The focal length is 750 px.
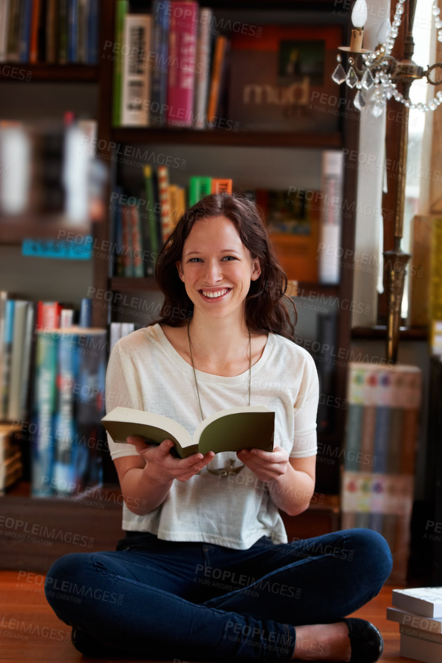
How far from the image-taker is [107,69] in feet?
6.75

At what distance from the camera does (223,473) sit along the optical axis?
1473 mm

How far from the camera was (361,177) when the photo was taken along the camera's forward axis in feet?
7.27

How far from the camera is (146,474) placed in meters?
1.34

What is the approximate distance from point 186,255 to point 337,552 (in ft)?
2.13

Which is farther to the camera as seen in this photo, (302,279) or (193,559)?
(302,279)

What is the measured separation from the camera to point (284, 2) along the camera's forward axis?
6.82 ft

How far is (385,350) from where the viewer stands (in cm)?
217

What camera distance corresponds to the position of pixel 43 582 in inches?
75.6

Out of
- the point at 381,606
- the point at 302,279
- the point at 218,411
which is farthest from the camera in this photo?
the point at 302,279

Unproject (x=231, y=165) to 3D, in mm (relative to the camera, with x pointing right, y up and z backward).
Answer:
(32, 505, -2286)

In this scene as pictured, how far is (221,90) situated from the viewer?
2.11 metres

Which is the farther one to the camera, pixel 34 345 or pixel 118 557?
pixel 34 345

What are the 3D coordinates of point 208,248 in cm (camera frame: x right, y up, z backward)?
(-2, 16, -147)

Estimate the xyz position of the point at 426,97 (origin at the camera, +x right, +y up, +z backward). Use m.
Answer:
(0.61, 0.69, -2.24)

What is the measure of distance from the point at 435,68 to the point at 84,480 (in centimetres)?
151

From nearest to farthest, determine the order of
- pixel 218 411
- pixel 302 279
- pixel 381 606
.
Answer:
pixel 218 411, pixel 381 606, pixel 302 279

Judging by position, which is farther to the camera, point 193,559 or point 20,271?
point 20,271

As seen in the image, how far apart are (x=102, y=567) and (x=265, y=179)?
1336mm

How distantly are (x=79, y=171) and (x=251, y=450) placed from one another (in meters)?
1.13

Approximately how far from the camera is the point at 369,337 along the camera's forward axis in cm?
221

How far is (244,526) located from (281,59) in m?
1.35

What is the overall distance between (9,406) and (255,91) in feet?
3.77
